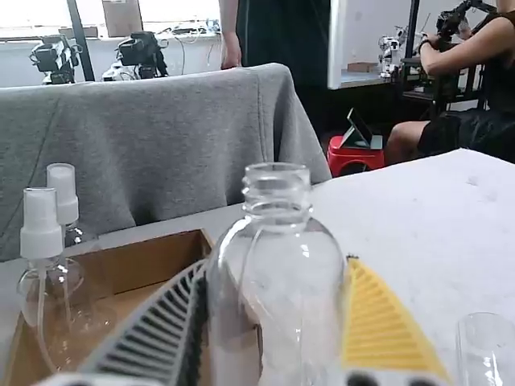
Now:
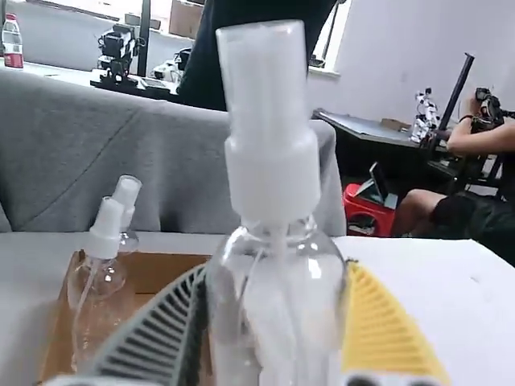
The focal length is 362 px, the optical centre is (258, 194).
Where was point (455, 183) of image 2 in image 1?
[435, 106]
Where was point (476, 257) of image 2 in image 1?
[471, 163]
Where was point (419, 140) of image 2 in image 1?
[389, 74]
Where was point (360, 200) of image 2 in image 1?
[346, 150]
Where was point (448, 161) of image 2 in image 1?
[422, 86]
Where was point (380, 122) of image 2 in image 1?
[346, 69]
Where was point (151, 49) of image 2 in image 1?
[94, 57]
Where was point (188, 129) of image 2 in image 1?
[125, 104]
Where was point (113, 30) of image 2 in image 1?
[42, 43]
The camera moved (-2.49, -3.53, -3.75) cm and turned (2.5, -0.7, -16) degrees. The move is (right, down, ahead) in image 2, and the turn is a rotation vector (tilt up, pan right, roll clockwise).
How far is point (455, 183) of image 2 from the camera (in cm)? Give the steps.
Match in image 1: (435, 106)
Lens distortion: small
Corrected for the turn = (435, 106) rotated by (-2.5, 0.7, 16) degrees = (455, 174)
Shift in y = 174 − 183 = -9 px, too small to triangulate
Estimated depth ≈ 164.8 cm
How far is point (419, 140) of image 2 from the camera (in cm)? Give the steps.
Match in image 1: (389, 74)
Lens distortion: small
Corrected for the turn = (389, 74) rotated by (-2.5, 0.7, 16) degrees = (418, 131)
Shift in y = 131 − 140 = -9 px, too small to triangulate
Estimated depth ≈ 192.7 cm
